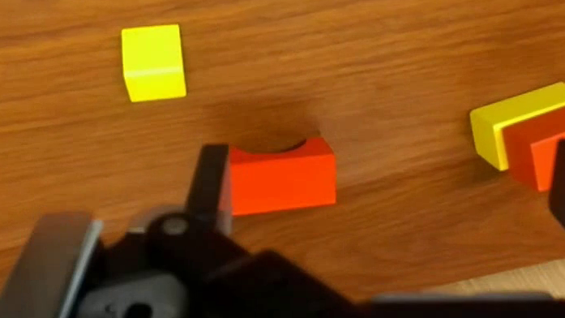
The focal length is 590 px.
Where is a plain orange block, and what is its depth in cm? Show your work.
Pixel: (284, 180)
Edge pixels: (279, 153), (285, 209)
Apparent size = √((285 − 279)² + (209 − 153)²) = 56 px
Physical size ≈ 3.2 cm
Distance from the camera = focal length × physical size ÷ apparent size = 590 × 3.2 ÷ 56 = 33.7 cm
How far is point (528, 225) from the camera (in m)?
0.394
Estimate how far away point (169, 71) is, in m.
0.300
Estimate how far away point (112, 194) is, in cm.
33.5
